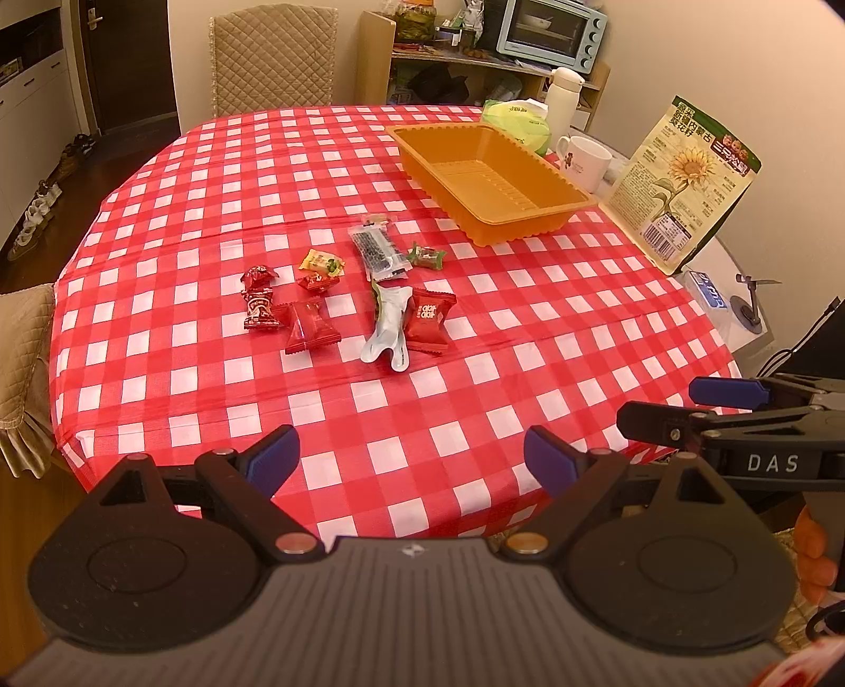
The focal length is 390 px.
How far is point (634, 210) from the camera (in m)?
0.566
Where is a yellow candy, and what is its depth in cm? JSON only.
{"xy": [321, 262], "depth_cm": 42.1}
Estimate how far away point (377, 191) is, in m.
0.545
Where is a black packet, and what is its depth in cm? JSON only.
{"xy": [378, 251], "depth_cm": 42.9}
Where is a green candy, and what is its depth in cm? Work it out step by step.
Position in the image: (427, 257)
Endpoints: (408, 253), (442, 262)
Size in pixels = sqrt((442 - 408)**2 + (262 - 253)**2) = 35 px
True size ~ 4.1 cm
Depth = focal length * true size / size in pixels = 390 * 4.1 / 35 = 45.7 cm
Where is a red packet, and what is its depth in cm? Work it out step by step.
Position in the image: (430, 320)
Endpoints: (405, 318), (444, 324)
Size in pixels = sqrt((444 - 405)**2 + (324 - 318)**2) = 39 px
True size ~ 3.9 cm
Depth = focal length * true size / size in pixels = 390 * 3.9 / 39 = 39.0 cm
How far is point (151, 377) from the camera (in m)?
0.316
